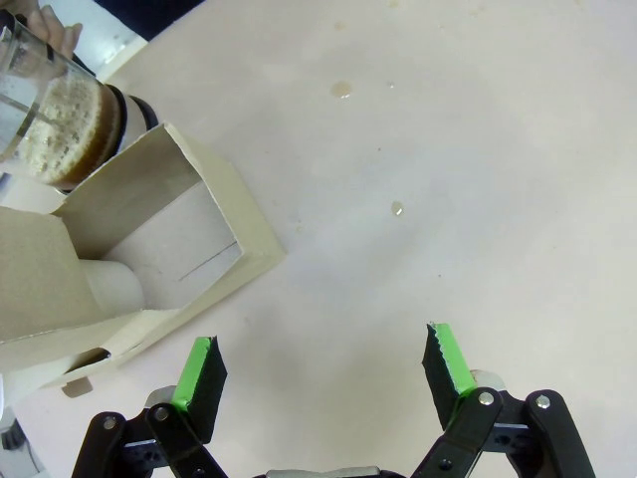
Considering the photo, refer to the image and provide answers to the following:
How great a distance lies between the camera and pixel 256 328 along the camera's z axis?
0.244 metres

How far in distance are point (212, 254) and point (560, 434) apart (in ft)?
0.767

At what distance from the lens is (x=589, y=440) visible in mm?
201

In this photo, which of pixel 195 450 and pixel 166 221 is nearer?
pixel 195 450

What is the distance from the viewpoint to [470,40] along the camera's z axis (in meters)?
0.237

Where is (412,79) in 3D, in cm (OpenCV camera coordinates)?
(6.9, -12.2, 24.1)

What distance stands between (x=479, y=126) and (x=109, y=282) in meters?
0.282

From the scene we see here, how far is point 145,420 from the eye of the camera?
0.302 feet

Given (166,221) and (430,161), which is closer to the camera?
(430,161)

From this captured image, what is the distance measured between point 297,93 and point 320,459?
271 millimetres

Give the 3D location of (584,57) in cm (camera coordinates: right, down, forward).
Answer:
(23.2, -16.3, 22.1)

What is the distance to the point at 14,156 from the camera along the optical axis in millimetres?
141

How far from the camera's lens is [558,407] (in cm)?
8.1

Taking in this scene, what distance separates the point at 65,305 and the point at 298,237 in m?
0.153

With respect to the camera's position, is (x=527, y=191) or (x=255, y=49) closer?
(x=527, y=191)

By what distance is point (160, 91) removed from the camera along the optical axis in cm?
27.0

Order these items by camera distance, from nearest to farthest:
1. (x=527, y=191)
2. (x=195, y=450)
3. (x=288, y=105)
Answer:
(x=195, y=450) → (x=527, y=191) → (x=288, y=105)

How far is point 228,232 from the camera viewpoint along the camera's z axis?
252mm

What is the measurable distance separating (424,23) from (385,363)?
0.260 m

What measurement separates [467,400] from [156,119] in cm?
28.9

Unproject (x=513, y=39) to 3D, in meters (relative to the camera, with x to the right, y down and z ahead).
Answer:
(0.160, -0.168, 0.232)

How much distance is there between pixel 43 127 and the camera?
5.73 inches

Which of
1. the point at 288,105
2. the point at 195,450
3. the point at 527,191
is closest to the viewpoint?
the point at 195,450
